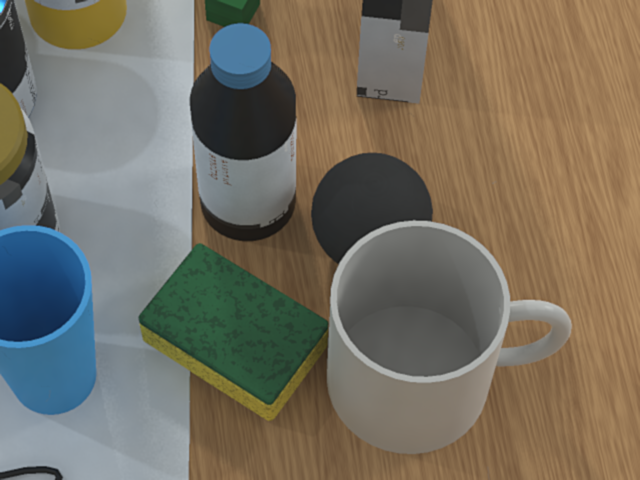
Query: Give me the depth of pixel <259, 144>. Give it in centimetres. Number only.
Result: 79.4
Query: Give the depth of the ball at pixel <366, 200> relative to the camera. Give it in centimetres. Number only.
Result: 82.3
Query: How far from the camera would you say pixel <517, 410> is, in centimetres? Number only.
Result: 83.8
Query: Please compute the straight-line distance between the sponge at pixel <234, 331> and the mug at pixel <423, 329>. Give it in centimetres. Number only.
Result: 10.7
